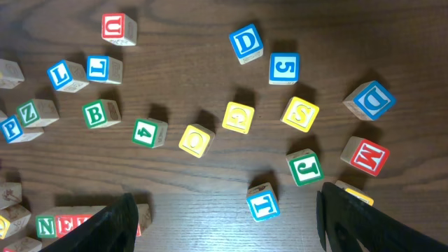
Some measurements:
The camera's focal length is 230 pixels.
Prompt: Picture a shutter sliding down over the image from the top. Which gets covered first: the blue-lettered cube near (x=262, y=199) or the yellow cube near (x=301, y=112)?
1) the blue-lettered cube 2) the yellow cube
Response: 2)

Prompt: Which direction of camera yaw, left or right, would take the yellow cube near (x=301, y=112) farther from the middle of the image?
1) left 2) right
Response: 1)

